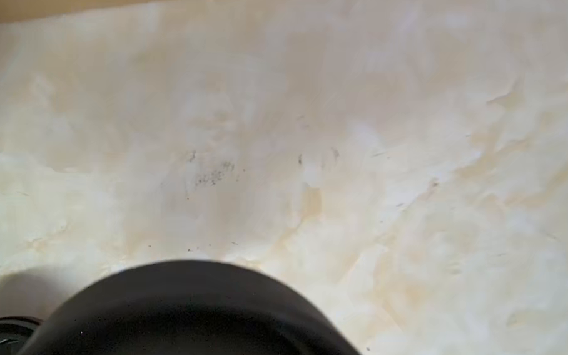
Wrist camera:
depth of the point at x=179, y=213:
0.261 m
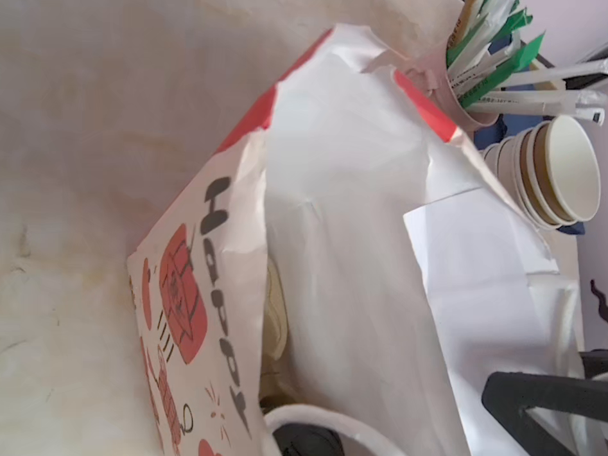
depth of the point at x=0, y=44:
0.312 m
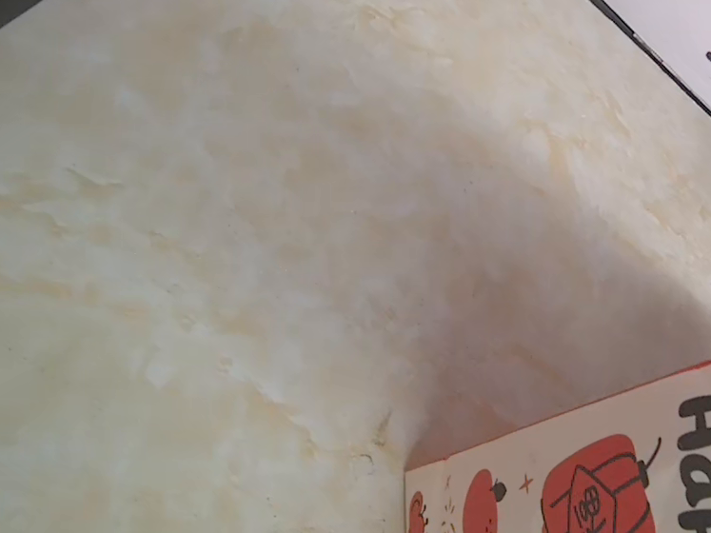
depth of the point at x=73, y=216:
0.380 m
